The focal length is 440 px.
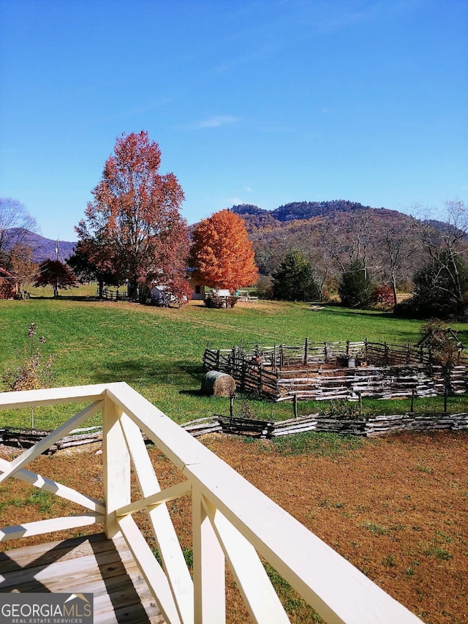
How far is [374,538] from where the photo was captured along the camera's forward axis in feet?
21.4

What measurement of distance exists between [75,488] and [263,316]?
89.3ft

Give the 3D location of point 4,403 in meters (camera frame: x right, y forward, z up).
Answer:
(-1.40, 2.72, -0.56)

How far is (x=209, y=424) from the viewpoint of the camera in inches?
433

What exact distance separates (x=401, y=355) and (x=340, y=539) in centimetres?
1612

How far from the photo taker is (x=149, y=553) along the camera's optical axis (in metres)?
2.53

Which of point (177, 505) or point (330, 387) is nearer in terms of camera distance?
point (177, 505)

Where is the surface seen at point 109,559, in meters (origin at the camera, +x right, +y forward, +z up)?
(-0.82, 2.90, -1.62)

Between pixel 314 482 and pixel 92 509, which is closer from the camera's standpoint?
pixel 92 509

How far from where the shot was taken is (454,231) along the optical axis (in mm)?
38094

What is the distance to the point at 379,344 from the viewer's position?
22.0m

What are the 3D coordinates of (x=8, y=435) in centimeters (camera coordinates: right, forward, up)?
(-485, 953, -265)

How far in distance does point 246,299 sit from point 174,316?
13523 mm

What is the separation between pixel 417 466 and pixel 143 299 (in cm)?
2928

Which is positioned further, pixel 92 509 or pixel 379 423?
pixel 379 423

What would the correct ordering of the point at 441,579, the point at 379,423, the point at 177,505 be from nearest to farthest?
the point at 441,579 → the point at 177,505 → the point at 379,423

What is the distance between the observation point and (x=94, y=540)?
10.3 feet

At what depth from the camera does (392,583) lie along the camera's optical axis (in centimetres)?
544

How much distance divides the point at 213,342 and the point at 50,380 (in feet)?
32.0

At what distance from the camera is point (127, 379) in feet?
51.9

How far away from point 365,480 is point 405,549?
7.80ft

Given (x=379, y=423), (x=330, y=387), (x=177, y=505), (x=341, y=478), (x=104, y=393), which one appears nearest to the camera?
(x=104, y=393)

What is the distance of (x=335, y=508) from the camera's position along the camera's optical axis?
746 centimetres
